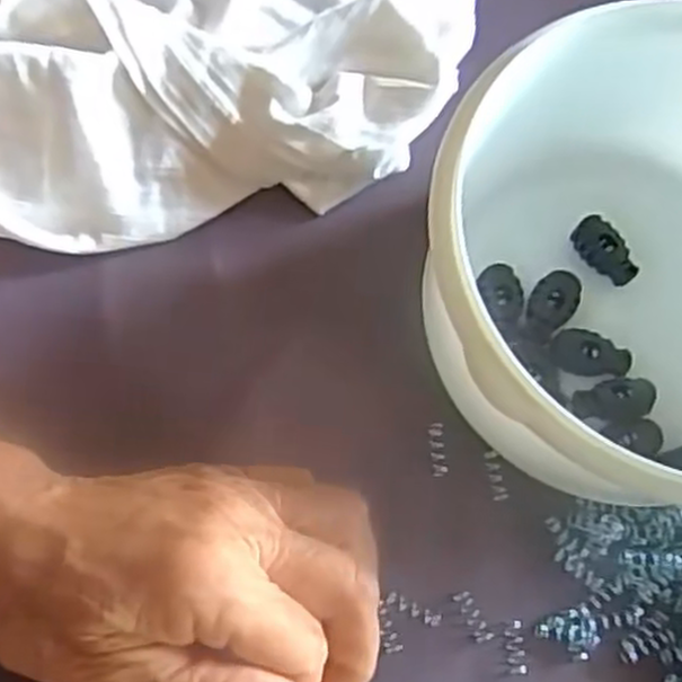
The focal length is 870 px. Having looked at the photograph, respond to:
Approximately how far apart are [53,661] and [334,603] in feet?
0.258

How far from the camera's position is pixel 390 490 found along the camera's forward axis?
1.015 ft

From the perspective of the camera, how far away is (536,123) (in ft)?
1.067

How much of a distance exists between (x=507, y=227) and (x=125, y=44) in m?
0.159

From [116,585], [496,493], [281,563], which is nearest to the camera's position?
[116,585]

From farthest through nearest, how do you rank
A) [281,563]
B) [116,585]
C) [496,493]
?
[496,493] → [281,563] → [116,585]

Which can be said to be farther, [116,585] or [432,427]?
[432,427]

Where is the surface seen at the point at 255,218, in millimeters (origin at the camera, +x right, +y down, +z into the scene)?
(-34, -46, 337)

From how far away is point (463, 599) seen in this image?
296mm

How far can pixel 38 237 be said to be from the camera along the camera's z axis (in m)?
0.314

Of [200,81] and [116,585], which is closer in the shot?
[116,585]

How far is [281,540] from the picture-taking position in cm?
23.9

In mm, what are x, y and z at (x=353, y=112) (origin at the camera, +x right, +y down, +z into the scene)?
(4, -82, 327)

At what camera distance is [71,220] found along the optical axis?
319mm

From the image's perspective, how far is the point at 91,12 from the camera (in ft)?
1.035

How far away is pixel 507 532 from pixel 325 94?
6.81 inches

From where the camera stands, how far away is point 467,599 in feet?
0.972

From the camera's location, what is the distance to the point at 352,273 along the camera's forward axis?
1.066 feet

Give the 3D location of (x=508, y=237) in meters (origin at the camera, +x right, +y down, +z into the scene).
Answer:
(0.066, -0.040, 0.355)

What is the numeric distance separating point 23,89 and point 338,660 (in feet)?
0.729

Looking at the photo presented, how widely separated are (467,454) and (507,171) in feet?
0.352

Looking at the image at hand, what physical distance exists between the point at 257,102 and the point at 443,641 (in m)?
0.202
